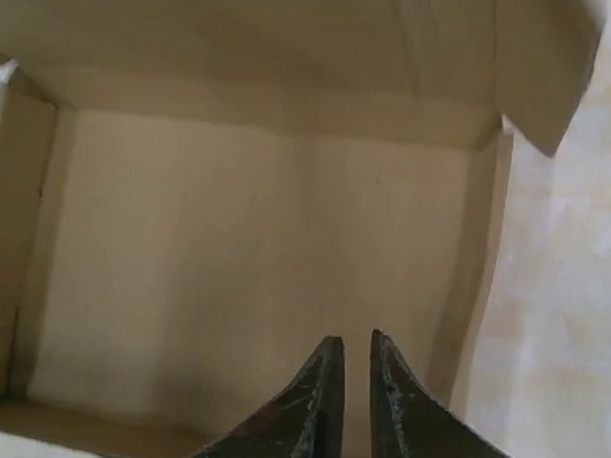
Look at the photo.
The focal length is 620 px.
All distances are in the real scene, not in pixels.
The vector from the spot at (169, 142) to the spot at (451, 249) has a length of 5 inches.
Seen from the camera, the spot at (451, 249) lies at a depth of 9 inches.
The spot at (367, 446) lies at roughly 9 inches from the camera.
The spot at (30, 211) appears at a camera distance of 11 inches.
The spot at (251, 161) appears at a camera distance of 10 inches.
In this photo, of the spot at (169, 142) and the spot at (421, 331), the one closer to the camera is the spot at (421, 331).
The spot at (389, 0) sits 6 inches from the camera.
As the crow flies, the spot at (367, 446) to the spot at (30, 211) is 7 inches.
